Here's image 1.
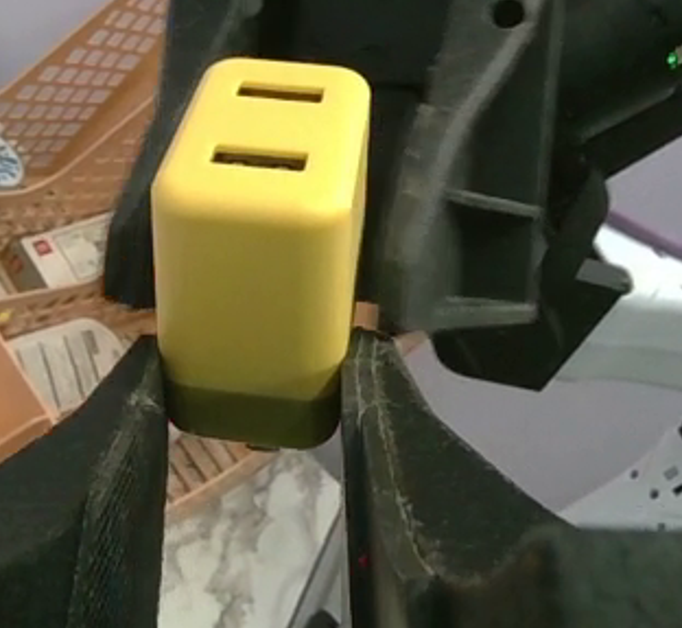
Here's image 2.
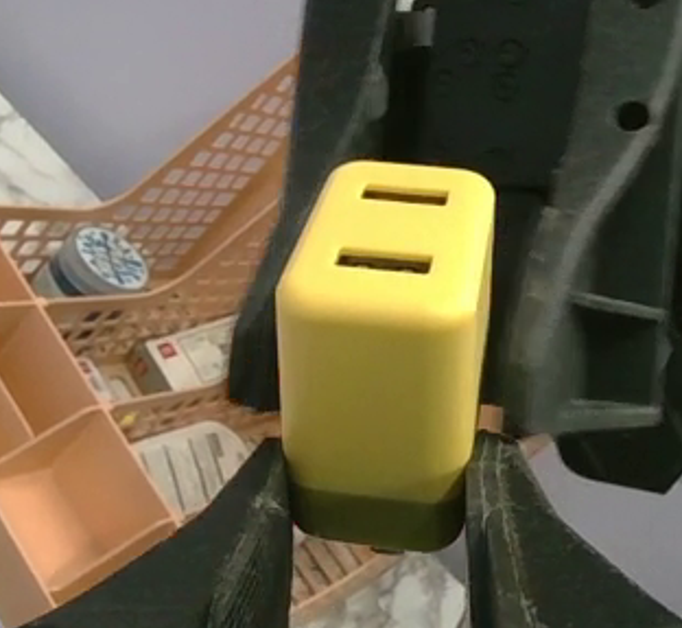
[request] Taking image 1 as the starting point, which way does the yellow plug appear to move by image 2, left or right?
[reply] right
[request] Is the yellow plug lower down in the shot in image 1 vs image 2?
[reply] no
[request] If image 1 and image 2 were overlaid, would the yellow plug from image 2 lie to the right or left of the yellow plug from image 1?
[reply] right
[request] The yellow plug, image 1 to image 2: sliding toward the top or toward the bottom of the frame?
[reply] toward the bottom
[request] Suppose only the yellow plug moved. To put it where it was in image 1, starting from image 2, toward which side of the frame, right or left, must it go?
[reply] left
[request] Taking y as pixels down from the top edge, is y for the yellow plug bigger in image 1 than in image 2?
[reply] no
